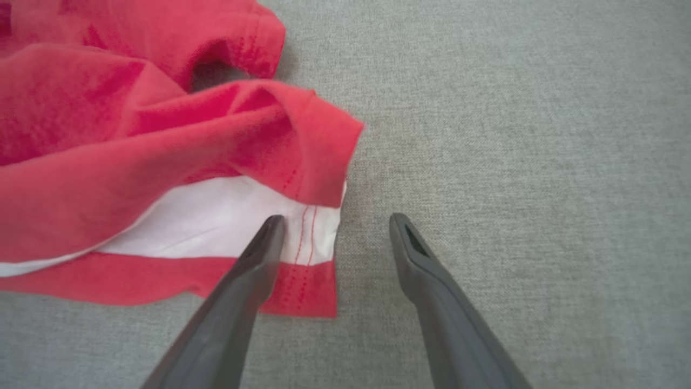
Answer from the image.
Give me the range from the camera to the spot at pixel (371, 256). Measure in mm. 107
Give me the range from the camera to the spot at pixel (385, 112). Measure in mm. 130
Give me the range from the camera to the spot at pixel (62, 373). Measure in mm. 109
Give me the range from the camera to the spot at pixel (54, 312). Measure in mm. 117
